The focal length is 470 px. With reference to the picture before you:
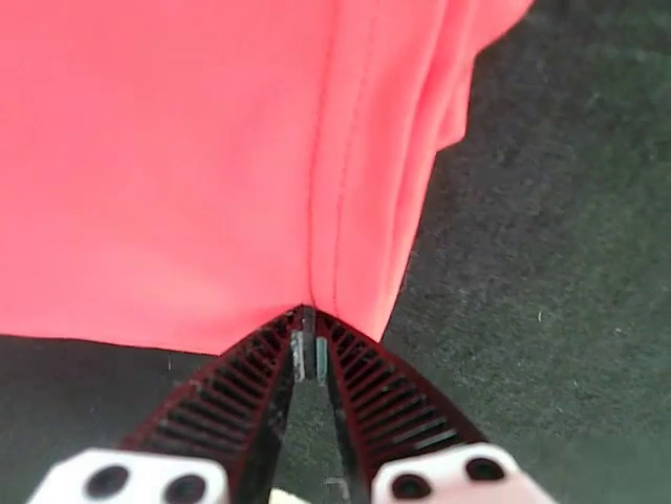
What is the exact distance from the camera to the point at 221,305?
0.142 metres

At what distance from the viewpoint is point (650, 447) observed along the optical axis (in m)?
0.179

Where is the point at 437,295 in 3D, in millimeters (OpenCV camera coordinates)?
(33, 15, 145)

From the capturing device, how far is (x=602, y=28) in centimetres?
10.3

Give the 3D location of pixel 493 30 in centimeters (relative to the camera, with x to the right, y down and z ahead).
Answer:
(3.5, -4.6, 10.3)

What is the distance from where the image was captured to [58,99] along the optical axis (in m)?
0.119

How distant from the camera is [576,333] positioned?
0.487 ft

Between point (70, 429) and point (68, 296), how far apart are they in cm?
8.5

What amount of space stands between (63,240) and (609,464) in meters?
0.208

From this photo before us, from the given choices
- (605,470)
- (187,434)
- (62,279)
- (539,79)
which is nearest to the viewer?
(187,434)

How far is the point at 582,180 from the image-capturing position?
0.399ft

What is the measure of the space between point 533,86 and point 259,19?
6.4 centimetres

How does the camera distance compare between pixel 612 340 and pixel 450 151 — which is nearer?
pixel 450 151

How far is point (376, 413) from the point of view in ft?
0.301

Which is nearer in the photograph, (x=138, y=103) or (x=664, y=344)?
(x=138, y=103)

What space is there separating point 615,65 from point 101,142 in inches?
4.92

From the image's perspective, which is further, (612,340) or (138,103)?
(612,340)

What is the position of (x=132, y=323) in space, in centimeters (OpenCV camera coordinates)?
(-6.2, 2.5, 15.0)

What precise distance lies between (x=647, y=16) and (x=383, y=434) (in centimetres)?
10.2

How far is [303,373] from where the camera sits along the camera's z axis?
122 millimetres

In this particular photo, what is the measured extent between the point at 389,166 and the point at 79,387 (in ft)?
0.485

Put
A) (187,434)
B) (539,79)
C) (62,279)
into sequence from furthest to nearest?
(62,279)
(539,79)
(187,434)

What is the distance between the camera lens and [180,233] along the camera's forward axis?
13.3 centimetres
